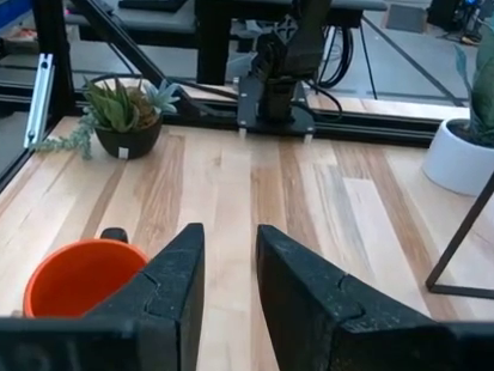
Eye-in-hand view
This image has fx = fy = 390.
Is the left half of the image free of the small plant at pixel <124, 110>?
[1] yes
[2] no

2

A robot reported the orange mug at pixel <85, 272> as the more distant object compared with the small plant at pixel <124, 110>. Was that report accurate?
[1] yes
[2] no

2

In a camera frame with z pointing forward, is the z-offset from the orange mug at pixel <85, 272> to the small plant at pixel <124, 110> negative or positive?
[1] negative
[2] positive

2

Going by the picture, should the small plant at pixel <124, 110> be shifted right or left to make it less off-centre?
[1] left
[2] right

2

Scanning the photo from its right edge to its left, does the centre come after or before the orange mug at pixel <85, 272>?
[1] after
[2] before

2

